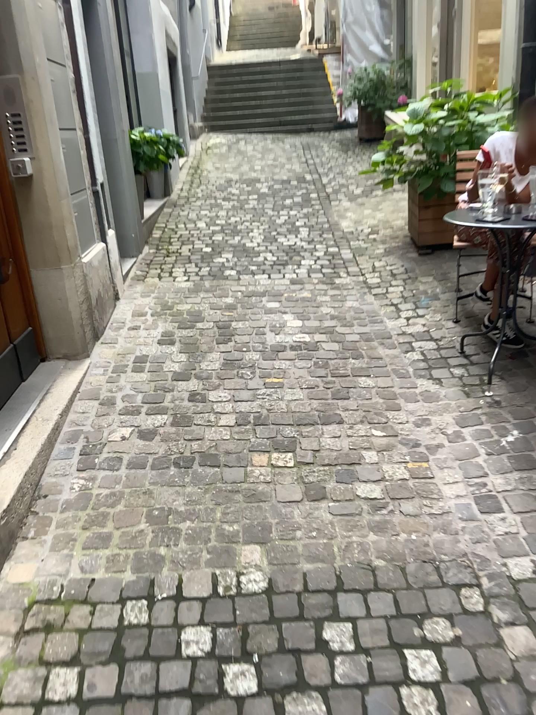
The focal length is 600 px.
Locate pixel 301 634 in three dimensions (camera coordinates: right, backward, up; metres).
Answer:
(0.10, -1.64, -0.78)

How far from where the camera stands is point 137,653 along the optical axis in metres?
1.59

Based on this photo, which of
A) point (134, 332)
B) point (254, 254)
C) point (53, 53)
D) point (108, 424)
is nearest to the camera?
point (108, 424)

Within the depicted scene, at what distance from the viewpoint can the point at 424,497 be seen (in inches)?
83.7

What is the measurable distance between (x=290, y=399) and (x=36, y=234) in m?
1.44

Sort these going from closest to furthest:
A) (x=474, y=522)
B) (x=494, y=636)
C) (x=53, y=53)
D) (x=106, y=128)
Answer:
(x=494, y=636), (x=474, y=522), (x=53, y=53), (x=106, y=128)

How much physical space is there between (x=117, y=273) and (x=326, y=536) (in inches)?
105

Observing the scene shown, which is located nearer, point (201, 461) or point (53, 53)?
point (201, 461)

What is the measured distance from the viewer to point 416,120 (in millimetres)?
3920

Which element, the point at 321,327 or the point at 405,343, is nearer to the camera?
the point at 405,343

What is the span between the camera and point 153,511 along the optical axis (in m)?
2.08

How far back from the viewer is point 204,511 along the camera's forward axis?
2.08m

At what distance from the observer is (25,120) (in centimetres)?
275

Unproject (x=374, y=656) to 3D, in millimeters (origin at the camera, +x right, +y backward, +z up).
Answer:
(283, -1576, -808)

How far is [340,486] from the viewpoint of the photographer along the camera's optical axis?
2.19m

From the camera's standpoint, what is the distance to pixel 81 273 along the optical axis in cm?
313

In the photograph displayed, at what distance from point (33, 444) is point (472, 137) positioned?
10.6 feet

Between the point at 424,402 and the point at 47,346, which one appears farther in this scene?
the point at 47,346

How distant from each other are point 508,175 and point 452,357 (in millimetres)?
906

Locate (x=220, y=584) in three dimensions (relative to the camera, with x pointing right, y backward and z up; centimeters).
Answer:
(-14, -179, -70)

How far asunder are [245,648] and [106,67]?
4.15 metres

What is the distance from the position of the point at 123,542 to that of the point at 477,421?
4.95 ft

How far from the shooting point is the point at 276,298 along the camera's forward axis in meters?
3.84
